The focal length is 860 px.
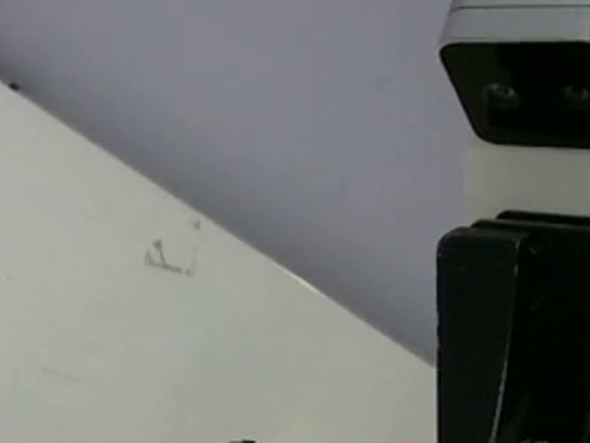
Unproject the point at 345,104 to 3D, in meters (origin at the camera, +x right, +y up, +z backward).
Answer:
(0.050, 0.109, -0.822)

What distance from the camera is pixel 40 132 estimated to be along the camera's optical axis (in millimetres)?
853

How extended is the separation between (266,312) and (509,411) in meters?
0.596

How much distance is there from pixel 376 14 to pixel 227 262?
0.862ft

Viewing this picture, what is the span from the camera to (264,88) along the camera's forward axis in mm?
850

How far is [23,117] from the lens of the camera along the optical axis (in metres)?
0.860

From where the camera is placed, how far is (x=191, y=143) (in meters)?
0.904

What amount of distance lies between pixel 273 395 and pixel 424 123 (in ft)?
0.942

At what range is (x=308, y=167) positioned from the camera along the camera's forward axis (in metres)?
0.863

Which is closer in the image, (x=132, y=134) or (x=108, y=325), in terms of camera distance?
(x=108, y=325)

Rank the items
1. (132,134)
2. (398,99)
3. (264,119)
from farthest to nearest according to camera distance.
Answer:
(132,134), (264,119), (398,99)

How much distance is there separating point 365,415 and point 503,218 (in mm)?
537

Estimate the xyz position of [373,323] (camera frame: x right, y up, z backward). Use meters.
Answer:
(0.084, -0.108, -0.899)

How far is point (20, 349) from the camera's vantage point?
0.637 m

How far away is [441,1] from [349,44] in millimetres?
96

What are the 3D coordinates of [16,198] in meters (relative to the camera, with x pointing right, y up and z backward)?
(-0.227, 0.017, -0.765)

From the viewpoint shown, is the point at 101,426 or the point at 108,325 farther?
the point at 108,325

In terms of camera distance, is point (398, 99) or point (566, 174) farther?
point (398, 99)

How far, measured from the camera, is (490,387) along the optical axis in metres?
0.193

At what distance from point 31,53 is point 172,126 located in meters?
0.162

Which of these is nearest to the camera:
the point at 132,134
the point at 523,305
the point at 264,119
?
the point at 523,305

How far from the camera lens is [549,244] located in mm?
201

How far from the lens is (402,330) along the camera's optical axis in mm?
889
